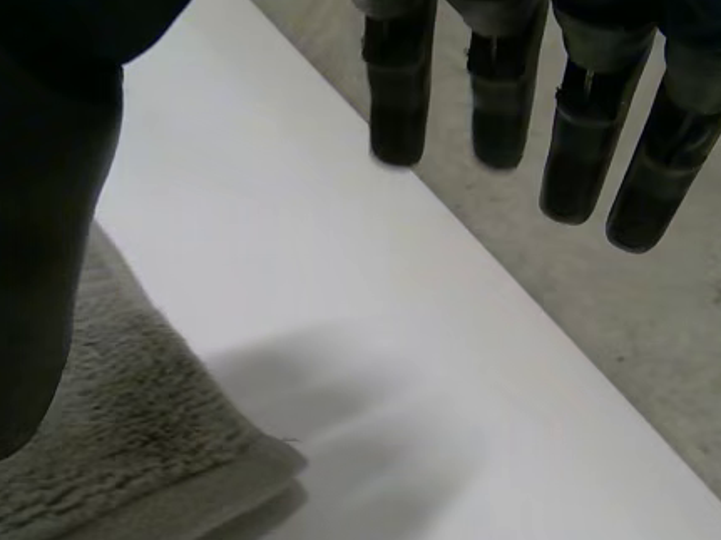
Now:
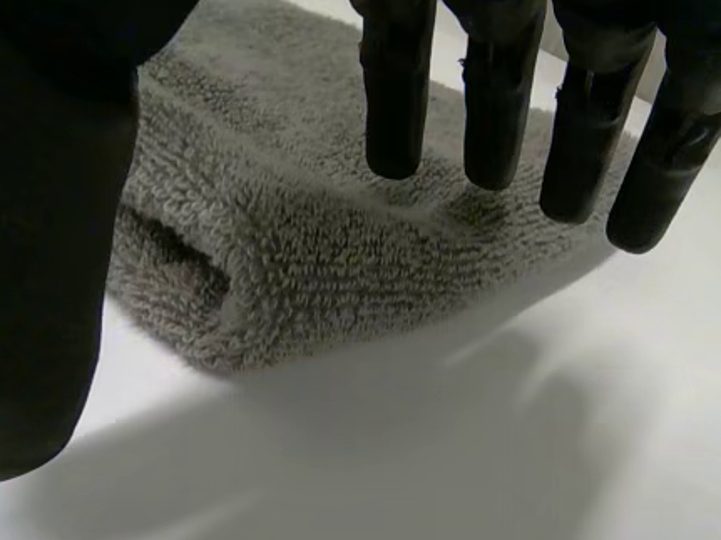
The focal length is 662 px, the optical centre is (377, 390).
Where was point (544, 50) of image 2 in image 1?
[292, 44]
